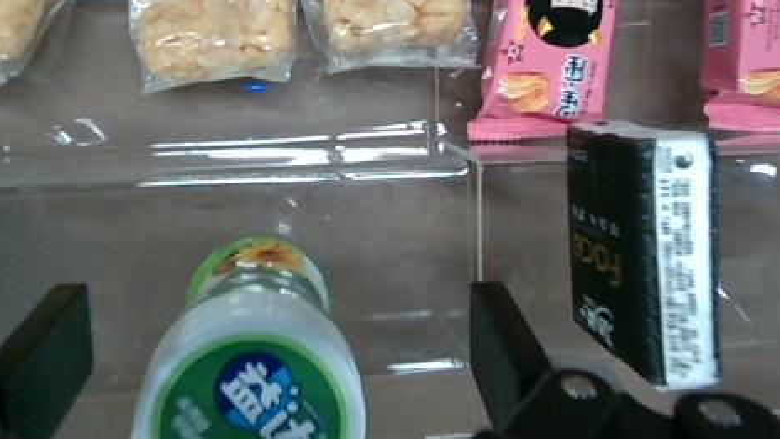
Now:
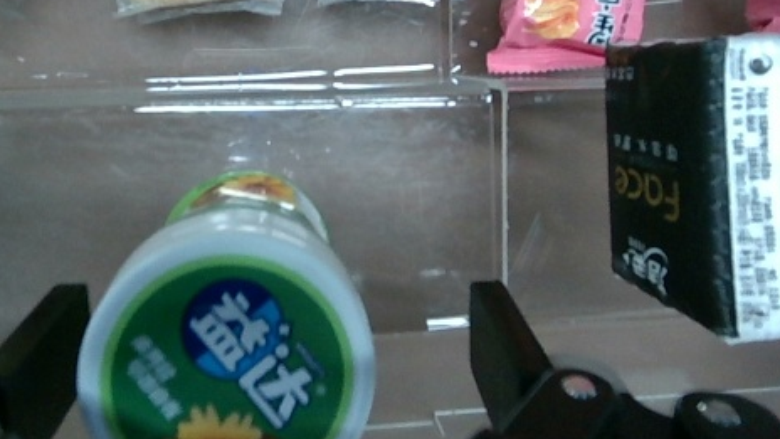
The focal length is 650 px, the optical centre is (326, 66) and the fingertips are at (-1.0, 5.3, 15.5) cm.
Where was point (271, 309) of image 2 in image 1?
[283, 374]
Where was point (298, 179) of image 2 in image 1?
[302, 237]
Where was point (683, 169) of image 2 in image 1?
[622, 244]
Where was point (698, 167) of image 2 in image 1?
[634, 245]
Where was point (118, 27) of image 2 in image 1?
[143, 99]
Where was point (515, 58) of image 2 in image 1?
[492, 126]
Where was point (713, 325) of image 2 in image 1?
[647, 375]
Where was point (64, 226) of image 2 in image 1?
[103, 283]
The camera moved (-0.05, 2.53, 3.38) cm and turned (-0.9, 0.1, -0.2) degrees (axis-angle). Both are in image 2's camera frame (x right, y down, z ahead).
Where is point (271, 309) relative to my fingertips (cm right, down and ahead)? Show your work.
Match in image 1: (283, 374)
Lens distortion: small
With the camera's turn undone = (283, 374) rotated by (0.9, -0.1, 0.2) degrees = (281, 361)
Shift in y = 361 − 309 = 52 px
Pixels from centre = 361 − 66 = 295 px
Depth = (focal length × move down − pixels from centre × move ahead) / shift = (650 × 2.53 − 295 × 3.38) / 52 = (1644.5 − 997.1) / 52 = 647.4 / 52 = 12.4 cm
Right of the camera = (x − centre x) × depth / focal length = (271 − 326) × 12.4 / 650 = -1.0 cm
Down from the camera = (y − centre y) × depth / focal length = (309 − 66) × 12.4 / 650 = 4.6 cm
From the fingertips = (right, down, depth) − fingertips = (-1.0, 4.6, 12.4) − (-1.0, 5.3, 15.5) = (0.0, -0.7, -3.1) cm
Between the fingers? maybe
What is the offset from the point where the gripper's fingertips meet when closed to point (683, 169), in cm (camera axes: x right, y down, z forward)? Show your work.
Match in image 1: (622, 244)
Lens distortion: small
With the camera's turn undone = (622, 244) rotated by (0.9, -0.1, 0.2) degrees = (619, 234)
Shift in y = 234 − 169 = 65 px
Pixels from centre = 234 − 66 = 168 px
Depth = (focal length × move down − pixels from centre × move ahead) / shift = (650 × 2.53 − 168 × 3.38) / 65 = (1644.5 − 567.84) / 65 = 1076.66 / 65 = 16.6 cm
Right of the camera = (x − centre x) × depth / focal length = (683 − 326) × 16.6 / 650 = 9.1 cm
Down from the camera = (y − centre y) × depth / focal length = (169 − 66) × 16.6 / 650 = 2.6 cm
From the fingertips = (right, down, depth) − fingertips = (9.1, 2.6, 16.6) − (-1.0, 5.3, 15.5) = (10.1, -2.7, 1.1) cm
Between the fingers? no
